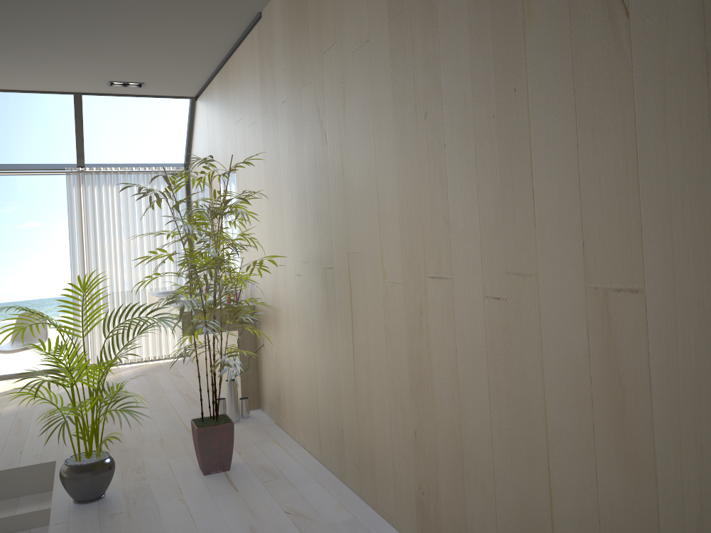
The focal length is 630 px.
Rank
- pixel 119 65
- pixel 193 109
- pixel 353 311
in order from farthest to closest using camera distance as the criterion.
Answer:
1. pixel 193 109
2. pixel 119 65
3. pixel 353 311

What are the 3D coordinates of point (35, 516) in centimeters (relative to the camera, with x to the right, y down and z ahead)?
(-176, 137, 355)

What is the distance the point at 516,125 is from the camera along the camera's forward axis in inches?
70.6

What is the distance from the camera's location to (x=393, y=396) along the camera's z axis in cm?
267

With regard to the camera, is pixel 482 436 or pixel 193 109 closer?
pixel 482 436

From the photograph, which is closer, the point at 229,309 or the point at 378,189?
the point at 378,189

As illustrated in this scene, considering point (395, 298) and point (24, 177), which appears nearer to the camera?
point (395, 298)

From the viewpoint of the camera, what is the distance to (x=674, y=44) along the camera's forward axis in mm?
1304

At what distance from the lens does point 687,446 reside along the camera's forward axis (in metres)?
1.37

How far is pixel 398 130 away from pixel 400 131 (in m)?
0.02

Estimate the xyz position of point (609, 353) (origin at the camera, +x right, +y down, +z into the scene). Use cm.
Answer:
(62, 21, 155)

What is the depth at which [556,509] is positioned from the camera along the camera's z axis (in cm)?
178

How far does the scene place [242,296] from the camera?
5.03 metres

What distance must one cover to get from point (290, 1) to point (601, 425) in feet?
9.50

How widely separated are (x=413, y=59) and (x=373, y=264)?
2.92 feet

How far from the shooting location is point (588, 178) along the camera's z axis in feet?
5.12

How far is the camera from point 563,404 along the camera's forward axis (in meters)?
1.72

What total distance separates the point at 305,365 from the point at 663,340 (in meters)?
2.54

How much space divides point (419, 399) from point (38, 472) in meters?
2.61

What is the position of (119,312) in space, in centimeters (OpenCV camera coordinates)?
(-247, 48, 664)

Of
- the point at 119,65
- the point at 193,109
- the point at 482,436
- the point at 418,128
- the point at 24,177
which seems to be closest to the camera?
the point at 482,436

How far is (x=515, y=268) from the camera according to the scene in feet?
6.09

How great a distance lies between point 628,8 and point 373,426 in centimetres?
204
